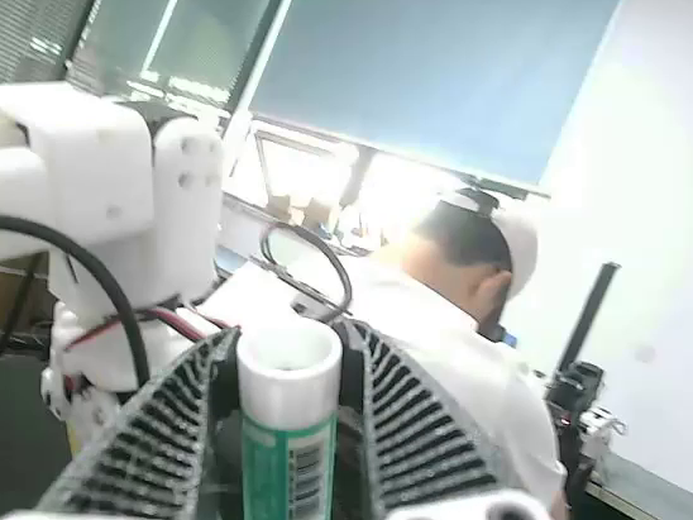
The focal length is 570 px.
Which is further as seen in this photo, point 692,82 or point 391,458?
point 692,82

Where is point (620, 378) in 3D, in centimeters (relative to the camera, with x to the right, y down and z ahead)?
(76.6, 33.3, 163.9)

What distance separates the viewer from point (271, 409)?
0.382 feet

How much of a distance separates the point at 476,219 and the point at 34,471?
0.61 meters

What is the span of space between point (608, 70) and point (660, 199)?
45.1cm

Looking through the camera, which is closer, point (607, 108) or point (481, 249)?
point (481, 249)

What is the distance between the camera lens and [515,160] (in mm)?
1944

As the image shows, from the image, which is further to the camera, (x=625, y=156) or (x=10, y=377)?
(x=625, y=156)

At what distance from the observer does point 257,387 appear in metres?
0.11

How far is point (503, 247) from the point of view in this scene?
82.9cm

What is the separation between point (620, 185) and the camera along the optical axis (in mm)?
1747

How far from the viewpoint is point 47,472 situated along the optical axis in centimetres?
51.7

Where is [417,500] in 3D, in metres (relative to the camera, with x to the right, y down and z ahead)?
(0.010, 0.035, 0.083)

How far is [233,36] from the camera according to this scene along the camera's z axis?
2620 mm

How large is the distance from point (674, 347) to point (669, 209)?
38.9 cm

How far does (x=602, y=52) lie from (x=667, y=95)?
0.25 m

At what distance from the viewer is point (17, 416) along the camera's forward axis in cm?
58.4
